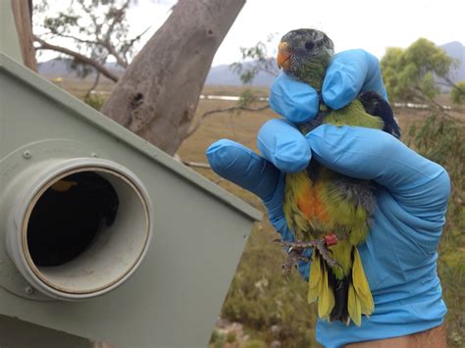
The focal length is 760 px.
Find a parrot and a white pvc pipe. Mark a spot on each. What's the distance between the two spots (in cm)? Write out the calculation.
Parrot: pixel (330, 193), depth ≈ 39.5 cm
White pvc pipe: pixel (105, 244), depth ≈ 39.6 cm
Gap in the image plane ≈ 12.1 cm
Depth gap = 39.6 - 39.5 = 0.1 cm
Distance = √(gap in the image plane² + depth gap²) = √(12.1² + 0.1²) = 12.1 cm
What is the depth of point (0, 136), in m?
0.36
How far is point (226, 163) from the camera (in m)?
0.42
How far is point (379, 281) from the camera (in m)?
0.41
